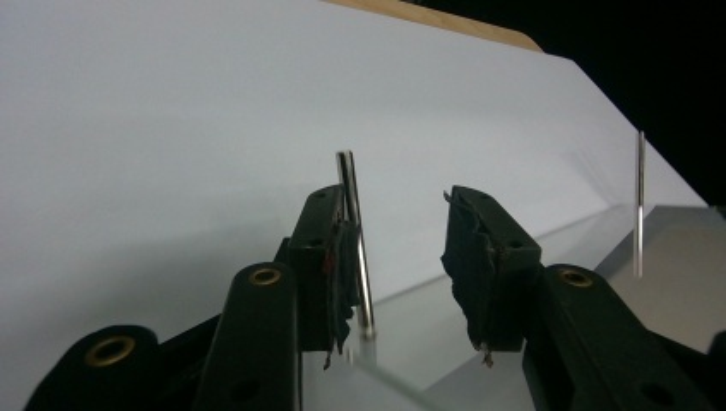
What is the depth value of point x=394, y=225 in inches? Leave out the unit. 7.7
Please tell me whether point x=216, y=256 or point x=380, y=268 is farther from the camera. point x=380, y=268
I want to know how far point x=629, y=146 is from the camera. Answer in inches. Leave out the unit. 18.1
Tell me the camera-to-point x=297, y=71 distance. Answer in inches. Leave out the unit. 9.1
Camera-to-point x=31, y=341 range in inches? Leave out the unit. 4.1
